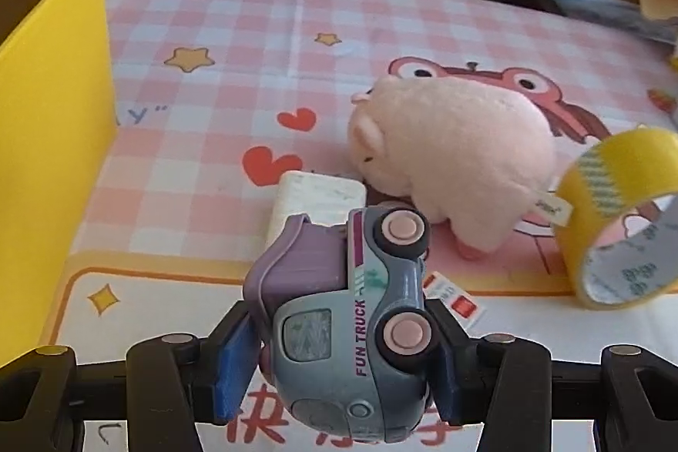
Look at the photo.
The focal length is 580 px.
Q: Which way should the pink plush pig at (449, 142) slide to get closer to the centre of the photo, left or right?
A: Left.
Q: A card covers exactly one half of the image, left or right. Which half must it be if the pink plush pig at (449, 142) is showing?
A: Left.
Q: If the camera moved only as far as the pink plush pig at (449, 142) is away, would it still fall short of the toy truck at (353, 321)?
A: No.
